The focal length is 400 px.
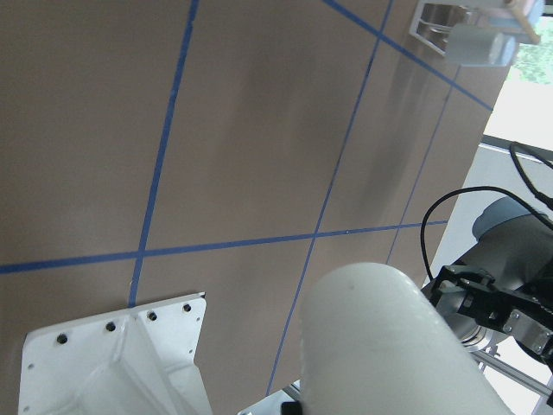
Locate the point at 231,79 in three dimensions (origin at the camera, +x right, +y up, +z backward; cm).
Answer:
(-5.6, 16.1, -49.4)

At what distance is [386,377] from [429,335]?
0.71 inches

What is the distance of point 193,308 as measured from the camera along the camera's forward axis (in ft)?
1.973

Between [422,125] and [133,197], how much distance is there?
0.715m

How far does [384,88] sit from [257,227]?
1.165ft

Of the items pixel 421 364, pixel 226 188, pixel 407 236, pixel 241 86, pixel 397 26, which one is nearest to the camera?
pixel 421 364

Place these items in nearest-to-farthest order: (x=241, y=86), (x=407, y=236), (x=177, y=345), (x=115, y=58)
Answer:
1. (x=115, y=58)
2. (x=241, y=86)
3. (x=177, y=345)
4. (x=407, y=236)

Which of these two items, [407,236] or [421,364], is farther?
[407,236]

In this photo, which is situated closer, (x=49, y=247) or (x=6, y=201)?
(x=6, y=201)

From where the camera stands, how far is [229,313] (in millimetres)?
670

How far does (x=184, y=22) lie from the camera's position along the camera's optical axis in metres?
0.425

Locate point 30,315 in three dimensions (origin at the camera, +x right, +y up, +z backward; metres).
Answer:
(-0.259, -0.111, -0.420)

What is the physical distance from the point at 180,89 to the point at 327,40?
25.6 centimetres

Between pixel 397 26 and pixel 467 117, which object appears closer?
pixel 397 26

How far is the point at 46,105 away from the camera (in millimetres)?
358

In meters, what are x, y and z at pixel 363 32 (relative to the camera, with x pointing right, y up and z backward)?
(0.141, 0.289, -0.654)

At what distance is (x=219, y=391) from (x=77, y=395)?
287 mm

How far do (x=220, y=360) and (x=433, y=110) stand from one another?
2.376 ft

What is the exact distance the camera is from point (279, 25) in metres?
0.519

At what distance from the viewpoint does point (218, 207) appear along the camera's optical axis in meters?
0.555

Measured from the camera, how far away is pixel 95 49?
0.372 meters

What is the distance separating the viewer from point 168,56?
0.426m

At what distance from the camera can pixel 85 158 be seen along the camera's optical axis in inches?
15.75
